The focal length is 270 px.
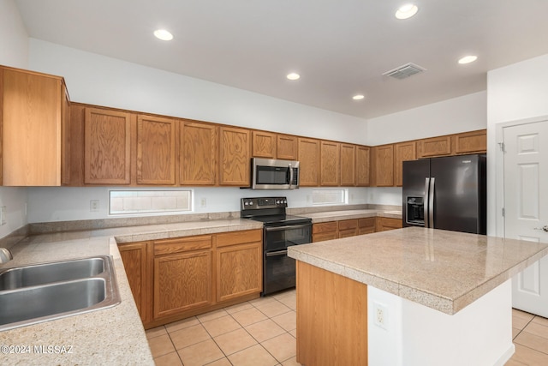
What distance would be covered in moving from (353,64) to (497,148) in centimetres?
199

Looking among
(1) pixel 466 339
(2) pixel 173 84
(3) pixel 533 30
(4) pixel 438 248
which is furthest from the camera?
(2) pixel 173 84

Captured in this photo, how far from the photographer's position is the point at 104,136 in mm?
2641

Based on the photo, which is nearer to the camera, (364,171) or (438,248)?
(438,248)

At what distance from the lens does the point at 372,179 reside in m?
5.12

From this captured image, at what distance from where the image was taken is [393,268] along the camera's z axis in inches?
55.9

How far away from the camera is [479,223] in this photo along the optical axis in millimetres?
3156

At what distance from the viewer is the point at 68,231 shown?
2645 mm

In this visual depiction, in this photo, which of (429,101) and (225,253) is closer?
(225,253)

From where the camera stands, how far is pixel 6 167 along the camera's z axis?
63.2 inches

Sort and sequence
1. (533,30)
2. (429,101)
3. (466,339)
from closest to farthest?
1. (466,339)
2. (533,30)
3. (429,101)

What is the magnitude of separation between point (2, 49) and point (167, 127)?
4.46 feet

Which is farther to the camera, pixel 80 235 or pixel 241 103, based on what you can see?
pixel 241 103

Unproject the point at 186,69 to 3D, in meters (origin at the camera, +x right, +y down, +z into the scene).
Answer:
(-1.05, -1.35, 3.19)

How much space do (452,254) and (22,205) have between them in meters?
3.43

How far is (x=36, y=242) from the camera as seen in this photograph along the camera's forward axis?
221 cm

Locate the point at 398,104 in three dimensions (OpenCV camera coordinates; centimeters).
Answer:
(209, -132, 448)

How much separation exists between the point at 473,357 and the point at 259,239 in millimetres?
2188

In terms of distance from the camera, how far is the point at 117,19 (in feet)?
7.32

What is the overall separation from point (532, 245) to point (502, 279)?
91 cm

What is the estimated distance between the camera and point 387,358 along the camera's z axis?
137 cm

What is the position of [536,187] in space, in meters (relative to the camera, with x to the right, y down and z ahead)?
(2.85, 0.05, 2.90)

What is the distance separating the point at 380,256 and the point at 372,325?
40 cm
